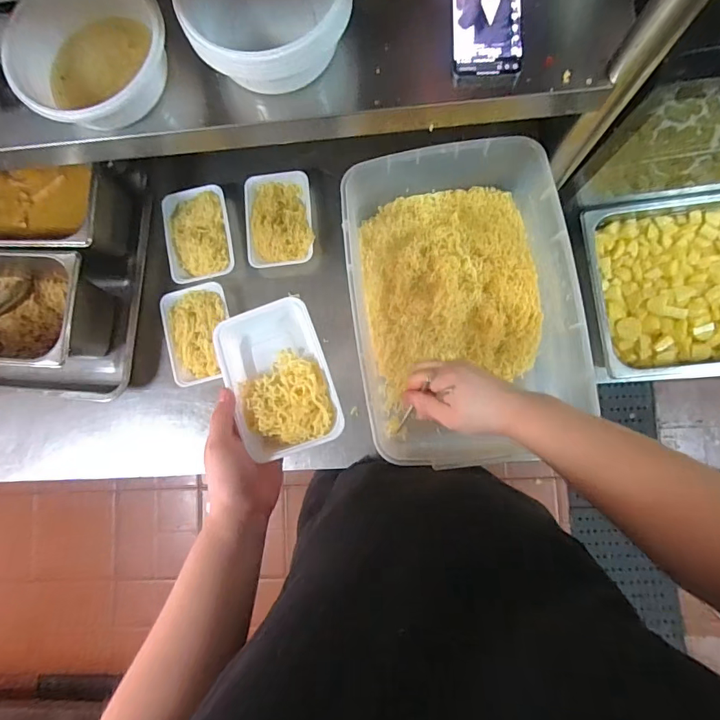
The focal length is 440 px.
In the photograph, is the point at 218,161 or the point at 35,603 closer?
the point at 218,161

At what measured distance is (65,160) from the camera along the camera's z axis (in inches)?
27.83

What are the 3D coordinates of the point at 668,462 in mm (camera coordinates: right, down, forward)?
(269, 89, 388)

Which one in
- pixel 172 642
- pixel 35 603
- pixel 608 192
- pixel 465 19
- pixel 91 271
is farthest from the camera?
pixel 35 603

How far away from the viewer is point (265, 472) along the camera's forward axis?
0.476 metres

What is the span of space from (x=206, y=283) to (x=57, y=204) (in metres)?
0.271

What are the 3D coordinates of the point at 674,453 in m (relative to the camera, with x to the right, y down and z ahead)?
(0.275, 0.081, 0.388)

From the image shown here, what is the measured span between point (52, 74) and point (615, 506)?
74.2 centimetres

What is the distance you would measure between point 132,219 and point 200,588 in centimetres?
63.7

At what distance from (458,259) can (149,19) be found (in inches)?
19.09

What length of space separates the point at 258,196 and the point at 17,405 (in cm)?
59.2

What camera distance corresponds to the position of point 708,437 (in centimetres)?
144.5

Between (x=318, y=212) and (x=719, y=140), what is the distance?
787 millimetres

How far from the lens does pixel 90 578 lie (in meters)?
1.965

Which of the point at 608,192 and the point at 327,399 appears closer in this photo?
the point at 327,399

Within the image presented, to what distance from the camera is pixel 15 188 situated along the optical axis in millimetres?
718

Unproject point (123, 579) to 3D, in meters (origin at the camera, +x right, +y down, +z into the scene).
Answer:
(-0.851, 0.786, 1.561)

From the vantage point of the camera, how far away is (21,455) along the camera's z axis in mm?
782

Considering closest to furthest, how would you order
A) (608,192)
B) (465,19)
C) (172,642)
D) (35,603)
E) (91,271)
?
(172,642) → (465,19) → (91,271) → (608,192) → (35,603)

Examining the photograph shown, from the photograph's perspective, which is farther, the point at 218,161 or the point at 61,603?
the point at 61,603

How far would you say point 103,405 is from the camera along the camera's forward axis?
2.482ft

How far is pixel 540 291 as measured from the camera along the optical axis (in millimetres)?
660

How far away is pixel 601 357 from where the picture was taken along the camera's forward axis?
0.818m
